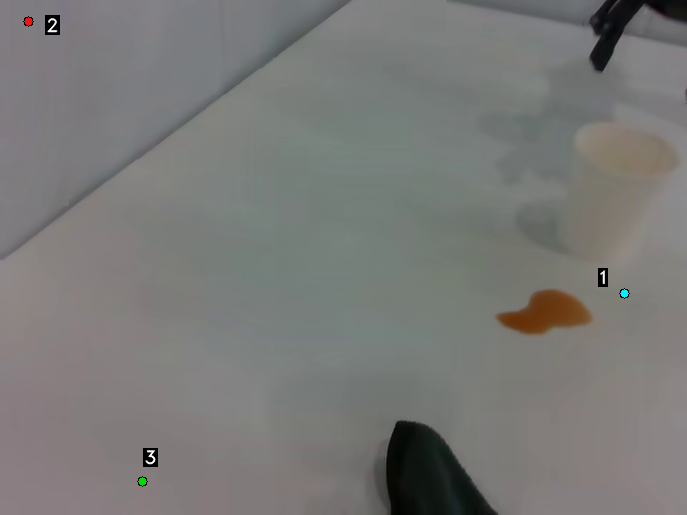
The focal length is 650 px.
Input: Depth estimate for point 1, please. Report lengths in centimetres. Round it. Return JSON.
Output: {"answer_cm": 45}
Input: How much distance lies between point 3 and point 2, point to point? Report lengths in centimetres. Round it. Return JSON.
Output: {"answer_cm": 28}
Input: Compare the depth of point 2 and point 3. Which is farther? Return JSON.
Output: {"answer": "point 2"}
